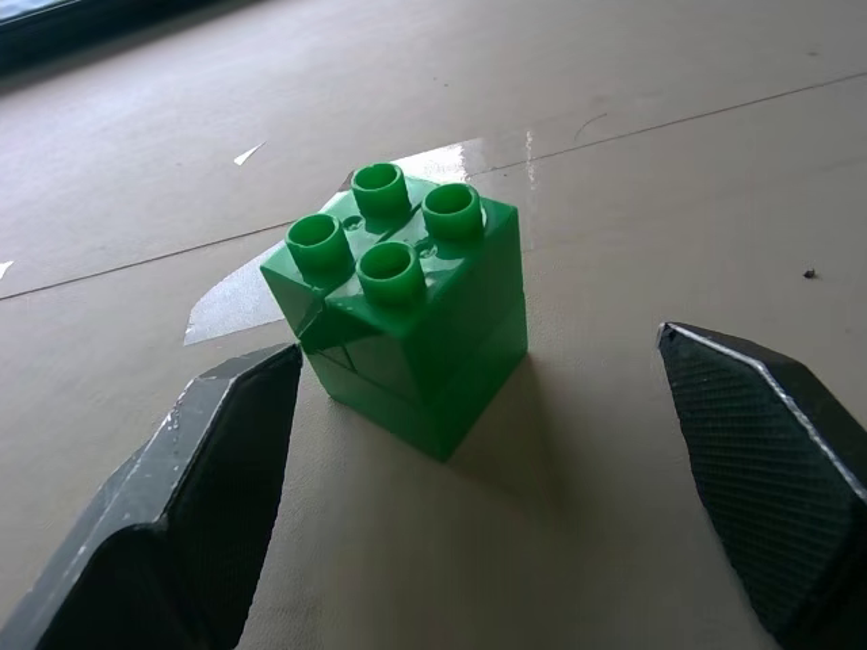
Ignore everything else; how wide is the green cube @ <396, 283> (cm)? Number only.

5.0

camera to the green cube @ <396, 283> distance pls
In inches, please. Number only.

3.0

